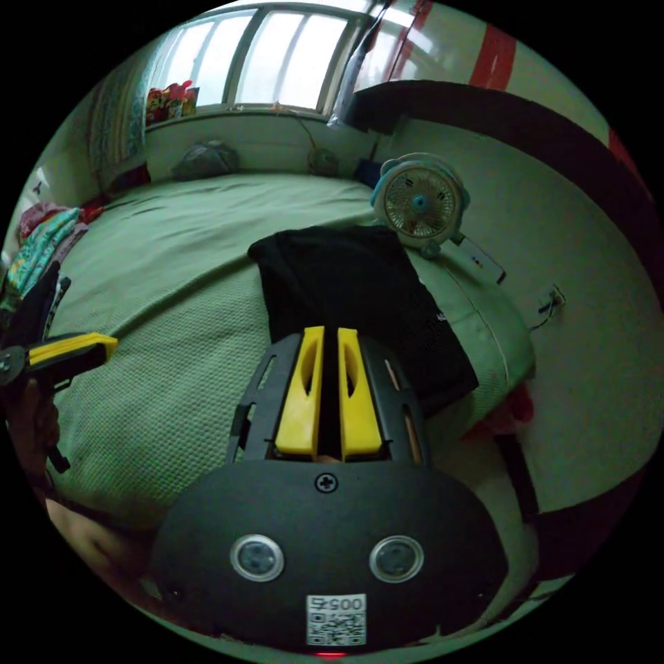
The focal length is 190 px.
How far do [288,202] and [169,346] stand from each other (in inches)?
29.48

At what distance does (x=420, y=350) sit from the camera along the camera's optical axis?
0.293m

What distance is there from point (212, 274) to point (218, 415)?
0.922 feet

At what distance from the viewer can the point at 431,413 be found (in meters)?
0.238

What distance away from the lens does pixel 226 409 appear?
0.231 m

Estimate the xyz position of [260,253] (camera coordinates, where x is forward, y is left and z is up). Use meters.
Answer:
(0.335, 0.141, 0.159)

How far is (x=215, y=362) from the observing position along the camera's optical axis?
0.882ft

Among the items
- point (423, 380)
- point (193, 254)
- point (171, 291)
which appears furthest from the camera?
point (193, 254)

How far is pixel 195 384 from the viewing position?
24.0cm

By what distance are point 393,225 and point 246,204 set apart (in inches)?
23.28

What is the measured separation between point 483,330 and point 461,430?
31.2 centimetres

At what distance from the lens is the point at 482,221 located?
805 millimetres

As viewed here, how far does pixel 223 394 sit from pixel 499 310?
0.879 m

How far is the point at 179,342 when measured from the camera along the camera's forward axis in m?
0.269

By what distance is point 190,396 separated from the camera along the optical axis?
22.7 centimetres

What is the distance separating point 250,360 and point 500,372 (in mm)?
611

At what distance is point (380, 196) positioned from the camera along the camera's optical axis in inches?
22.17

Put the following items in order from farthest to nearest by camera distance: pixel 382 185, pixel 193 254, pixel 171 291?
pixel 382 185 → pixel 193 254 → pixel 171 291

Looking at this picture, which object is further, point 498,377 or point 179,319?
point 498,377

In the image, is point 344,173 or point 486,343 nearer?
point 486,343

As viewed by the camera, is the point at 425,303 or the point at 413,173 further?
the point at 413,173

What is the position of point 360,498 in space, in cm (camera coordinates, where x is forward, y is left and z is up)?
(4.2, -0.7, -4.5)

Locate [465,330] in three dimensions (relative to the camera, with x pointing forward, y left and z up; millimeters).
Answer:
(450, -355, 16)
